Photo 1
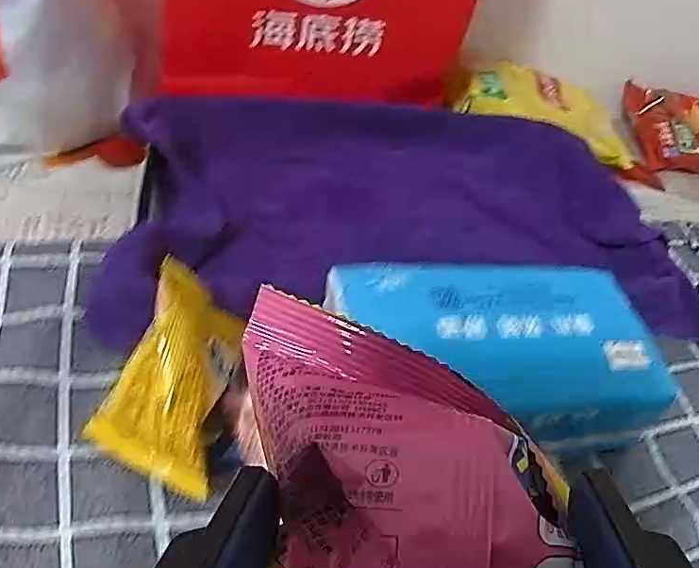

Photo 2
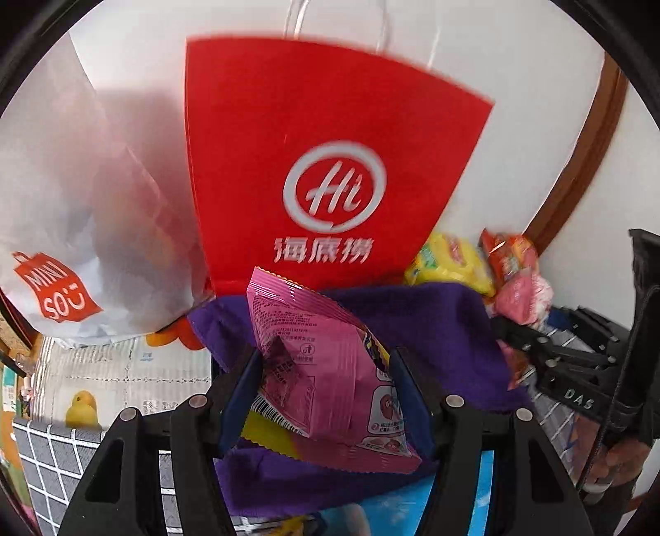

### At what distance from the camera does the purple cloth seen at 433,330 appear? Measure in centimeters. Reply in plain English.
30.2 cm or so.

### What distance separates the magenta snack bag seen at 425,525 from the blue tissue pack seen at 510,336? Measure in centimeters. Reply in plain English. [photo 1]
About 16.3 cm, straight-line.

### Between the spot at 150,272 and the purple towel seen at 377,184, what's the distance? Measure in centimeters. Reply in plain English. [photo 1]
Just about 19.5 cm.

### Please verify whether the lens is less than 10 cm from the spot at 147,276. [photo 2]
no

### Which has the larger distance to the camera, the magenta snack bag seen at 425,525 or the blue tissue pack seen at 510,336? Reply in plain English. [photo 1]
I think the blue tissue pack.

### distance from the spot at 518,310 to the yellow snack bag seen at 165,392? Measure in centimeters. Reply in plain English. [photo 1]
Just about 15.7 cm.

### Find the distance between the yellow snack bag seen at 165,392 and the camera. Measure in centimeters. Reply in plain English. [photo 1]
Close to 21.9 cm.

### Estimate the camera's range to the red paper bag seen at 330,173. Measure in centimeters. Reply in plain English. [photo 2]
It's 18.0 cm away.

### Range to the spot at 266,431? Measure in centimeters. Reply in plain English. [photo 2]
9.6 cm from the camera.

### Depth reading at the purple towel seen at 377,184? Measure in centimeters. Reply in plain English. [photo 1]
Roughly 41.2 cm.

